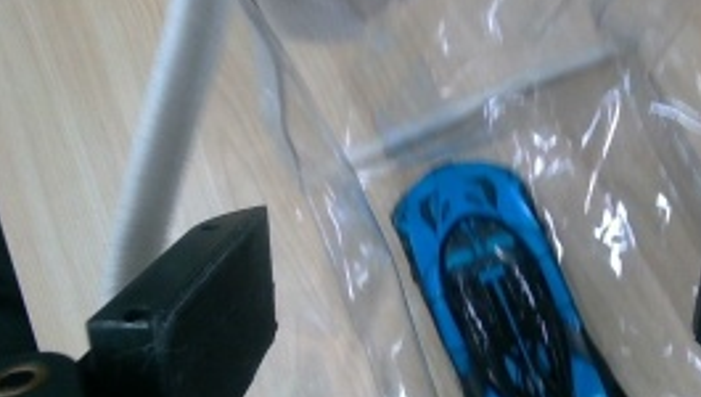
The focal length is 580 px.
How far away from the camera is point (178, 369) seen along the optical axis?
0.230 ft

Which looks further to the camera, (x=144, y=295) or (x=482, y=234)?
(x=482, y=234)

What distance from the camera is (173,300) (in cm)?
7.2

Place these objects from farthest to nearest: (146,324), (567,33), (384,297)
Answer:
(567,33) → (384,297) → (146,324)

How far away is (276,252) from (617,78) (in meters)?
0.207

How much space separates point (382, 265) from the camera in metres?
0.293

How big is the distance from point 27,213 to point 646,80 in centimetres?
34.2

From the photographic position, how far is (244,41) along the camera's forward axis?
342 mm

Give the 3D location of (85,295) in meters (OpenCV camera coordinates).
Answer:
(-0.134, 0.050, 0.313)

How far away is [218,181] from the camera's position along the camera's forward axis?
0.320 m

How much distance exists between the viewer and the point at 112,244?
1.045 feet

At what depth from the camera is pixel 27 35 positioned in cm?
36.4

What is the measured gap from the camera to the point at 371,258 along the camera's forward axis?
295 millimetres

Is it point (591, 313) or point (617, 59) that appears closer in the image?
point (591, 313)

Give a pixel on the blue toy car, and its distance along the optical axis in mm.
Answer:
(514, 321), 246 mm

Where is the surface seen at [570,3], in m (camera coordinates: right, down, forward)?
(0.125, -0.111, 0.317)

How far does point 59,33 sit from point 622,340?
0.356 m

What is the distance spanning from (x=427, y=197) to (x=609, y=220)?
3.79 inches
